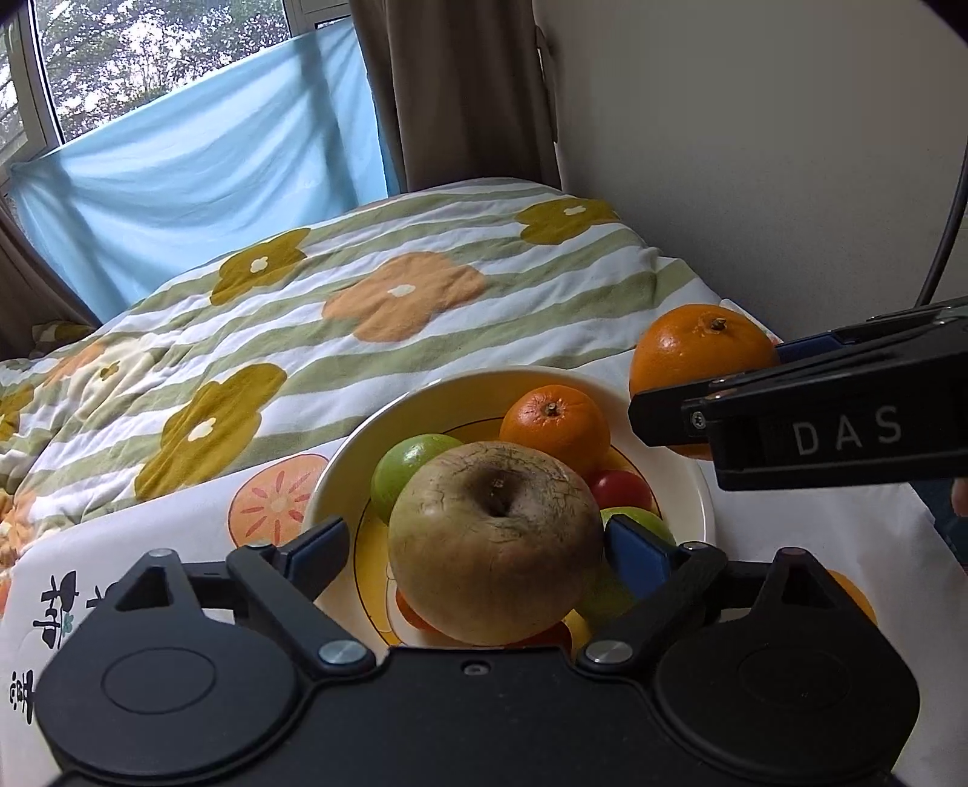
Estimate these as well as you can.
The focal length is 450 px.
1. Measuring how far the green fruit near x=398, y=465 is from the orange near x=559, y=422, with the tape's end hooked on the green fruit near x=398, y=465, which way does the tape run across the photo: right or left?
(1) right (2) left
(1) right
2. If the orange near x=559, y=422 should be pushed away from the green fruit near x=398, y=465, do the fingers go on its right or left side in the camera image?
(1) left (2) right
(1) left
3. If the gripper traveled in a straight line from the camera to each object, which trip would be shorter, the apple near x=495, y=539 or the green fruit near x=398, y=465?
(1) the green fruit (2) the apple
(2) the apple
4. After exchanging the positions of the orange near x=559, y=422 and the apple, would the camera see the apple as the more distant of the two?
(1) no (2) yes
(2) yes
